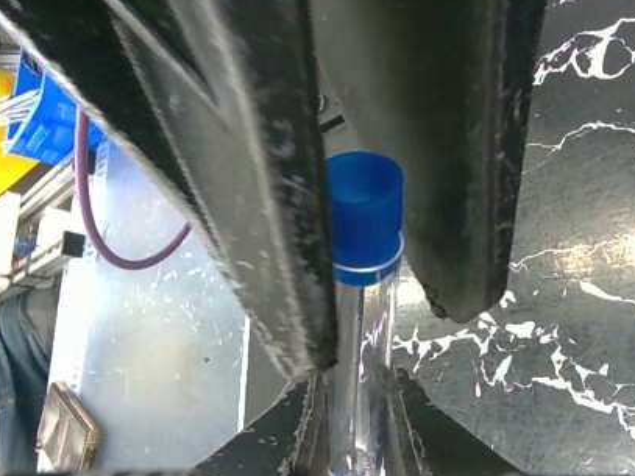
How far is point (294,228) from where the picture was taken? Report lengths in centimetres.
Its depth is about 6.8 cm.
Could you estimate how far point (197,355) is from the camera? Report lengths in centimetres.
Somewhere near 48.6 cm.
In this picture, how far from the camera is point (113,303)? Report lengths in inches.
Estimated at 25.6 in.
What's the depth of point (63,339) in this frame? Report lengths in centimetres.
About 75.1 cm from the camera.
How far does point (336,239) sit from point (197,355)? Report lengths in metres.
I get 0.424 m.
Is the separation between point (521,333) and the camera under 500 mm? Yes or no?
Yes.
